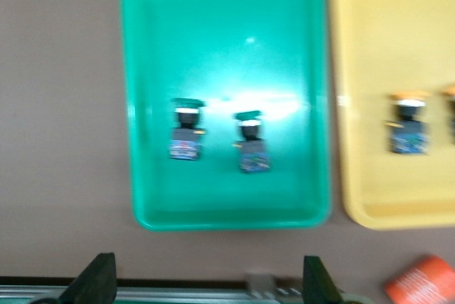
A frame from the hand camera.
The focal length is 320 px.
lateral delta fingertips to the yellow tray at (414, 12)
(Unit: cm) Format: JSON Positive means right.
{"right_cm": 24.5}
Advance the TCP 10 centimetres along its approach direction: would it remain short of the yellow tray at (414, 12)? Format: JSON
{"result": true}
Give the two-axis move, ignoring depth, that centers the gripper on the green tray at (225, 34). (Unit: cm) Format: JSON Count right and down as positive.
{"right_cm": 0.3, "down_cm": -17.7}
Approach-axis distance from fingertips to the green tray at (225, 34), please. (Unit: cm) Format: JSON
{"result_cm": 28.0}
Figure out if the end effector must move up or down in its own image frame to point at the yellow tray at (414, 12). Format: JSON
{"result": "up"}
